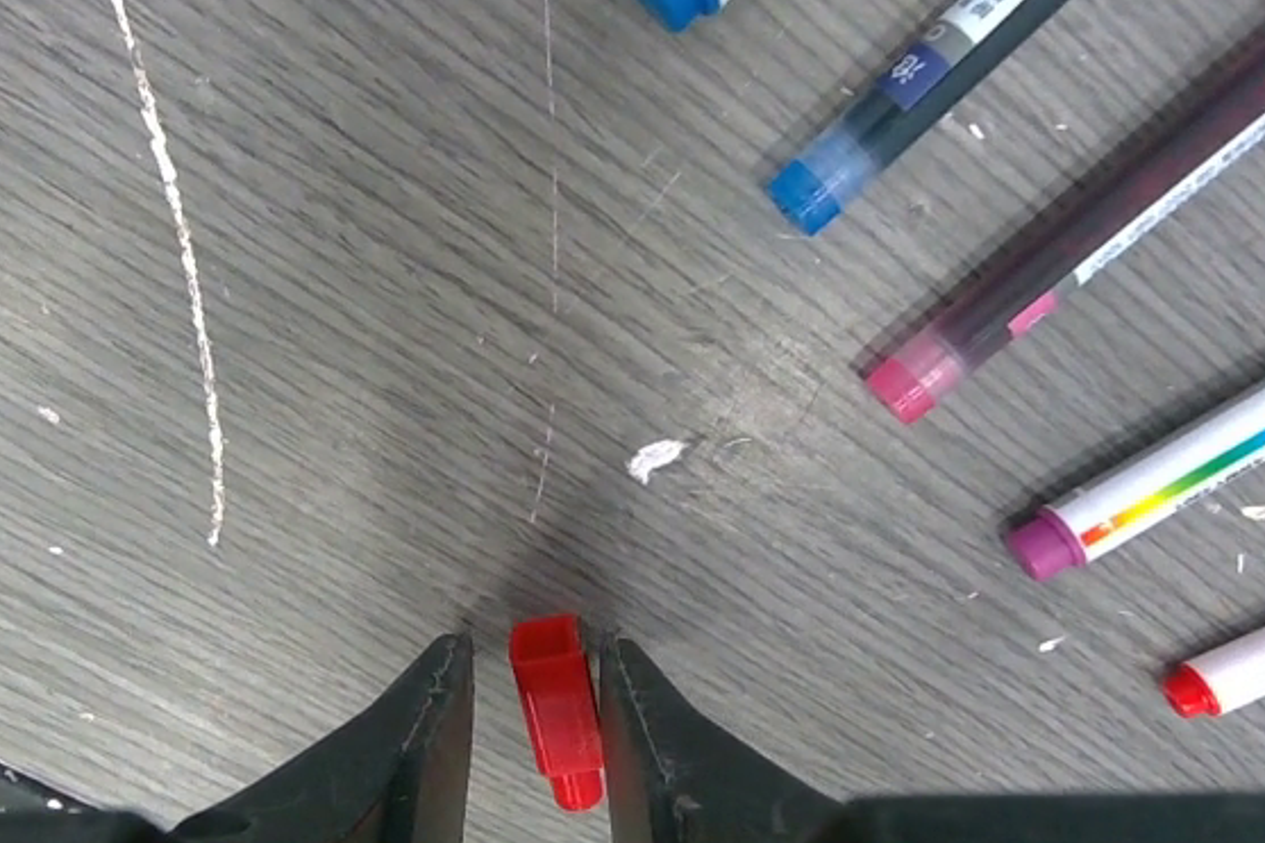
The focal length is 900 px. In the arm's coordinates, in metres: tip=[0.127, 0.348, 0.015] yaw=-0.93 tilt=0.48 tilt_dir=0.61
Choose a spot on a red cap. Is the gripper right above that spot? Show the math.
Red cap: at (546, 655)
Going straight down, the gripper lands at: (528, 649)
Offset right in the image ≈ 0.003 m
Offset up in the image ≈ 0.003 m
Image right, in the arm's axes = (cos(yaw), sin(yaw)) = (cos(-0.93), sin(-0.93)) = (0.598, -0.802)
Image up, in the arm's axes = (-sin(yaw), cos(yaw)) = (0.802, 0.598)
Move = offset right × image right + offset up × image up = 0.003 × (0.598, -0.802) + 0.003 × (0.802, 0.598) = (0.004, -0.001) m
Goal = tip + move = (0.127, 0.348) + (0.004, -0.001) = (0.131, 0.347) m
Length of the move = √(0.004² + (-0.001)²) = 0.004 m
Lined up (within 0.02 m)? 0.004 < 0.02, so yes
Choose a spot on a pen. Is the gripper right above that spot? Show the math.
Pen: at (986, 26)
Going straight down, the gripper lands at: (528, 649)
Offset right in the image ≈ 0.057 m
Offset up in the image ≈ 0.090 m
Image right, in the arm's axes = (cos(yaw), sin(yaw)) = (cos(-0.93), sin(-0.93)) = (0.598, -0.802)
Image up, in the arm's axes = (-sin(yaw), cos(yaw)) = (0.802, 0.598)
Move = offset right × image right + offset up × image up = 0.057 × (0.598, -0.802) + 0.090 × (0.802, 0.598) = (0.106, 0.008) m
Goal = tip + move = (0.127, 0.348) + (0.106, 0.008) = (0.233, 0.356) m
Length of the move = √(0.106² + 0.008²) = 0.106 m
Lined up (within 0.02 m)? 0.106 ≥ 0.02, so no
